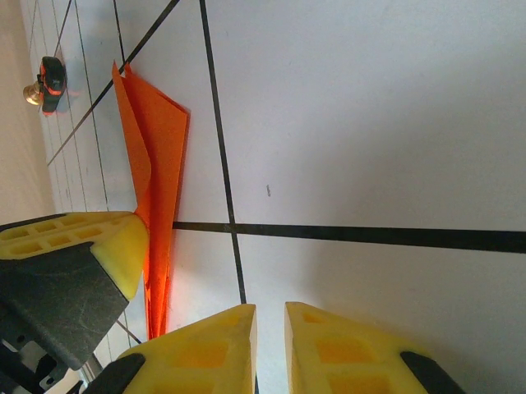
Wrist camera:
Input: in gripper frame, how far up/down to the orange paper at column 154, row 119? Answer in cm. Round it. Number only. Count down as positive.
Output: -3
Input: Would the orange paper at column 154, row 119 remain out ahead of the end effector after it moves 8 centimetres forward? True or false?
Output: True
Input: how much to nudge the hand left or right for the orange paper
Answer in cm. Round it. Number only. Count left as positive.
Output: 6
